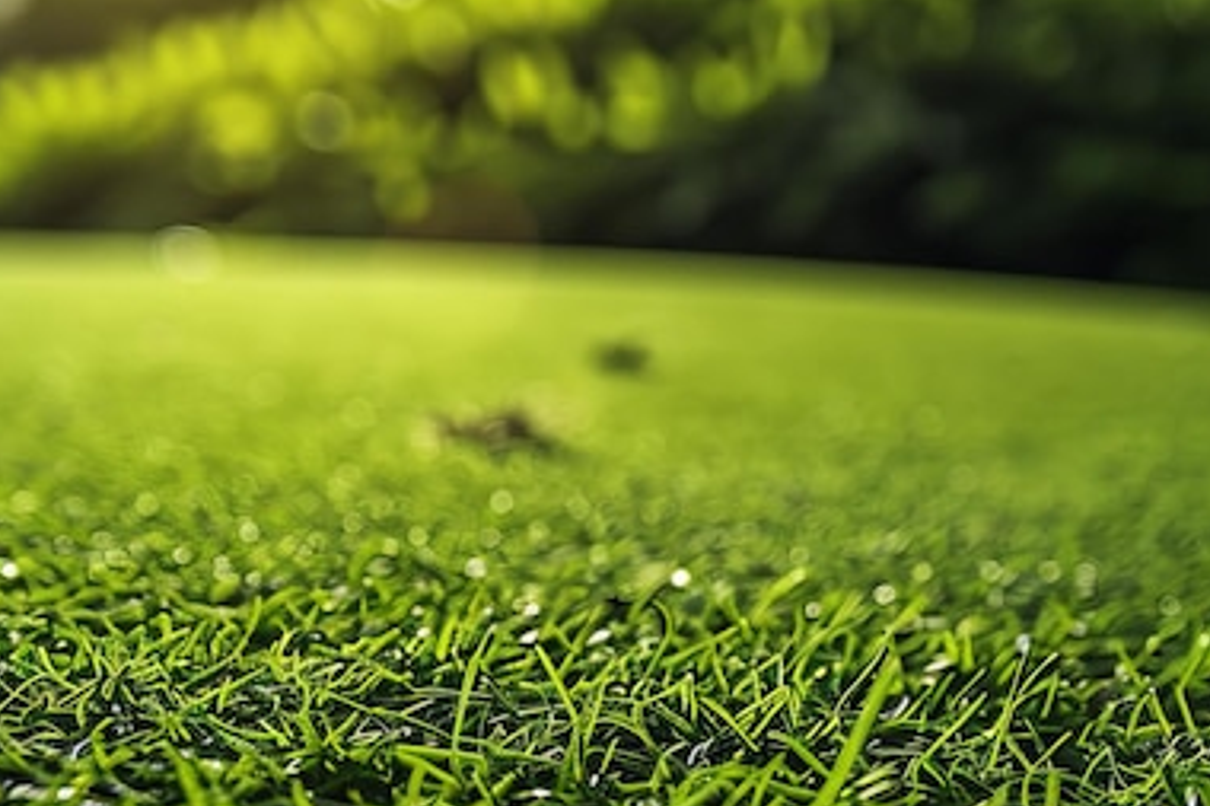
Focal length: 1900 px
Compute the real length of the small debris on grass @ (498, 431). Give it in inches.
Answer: Roughly 1.8in.
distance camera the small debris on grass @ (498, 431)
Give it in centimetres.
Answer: Depth: 69.9cm.
